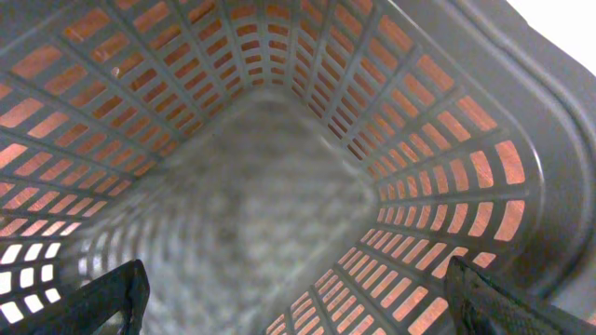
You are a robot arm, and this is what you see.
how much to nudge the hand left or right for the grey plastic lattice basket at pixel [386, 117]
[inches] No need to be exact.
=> Just about 3 in to the right.
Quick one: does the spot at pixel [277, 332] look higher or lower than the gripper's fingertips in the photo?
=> The spot at pixel [277, 332] is lower in the photo.
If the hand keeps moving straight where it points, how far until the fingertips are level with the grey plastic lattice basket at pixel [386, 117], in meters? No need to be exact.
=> Still 0.18 m.
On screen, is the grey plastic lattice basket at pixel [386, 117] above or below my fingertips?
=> In the frame, the grey plastic lattice basket at pixel [386, 117] is above the fingertips.
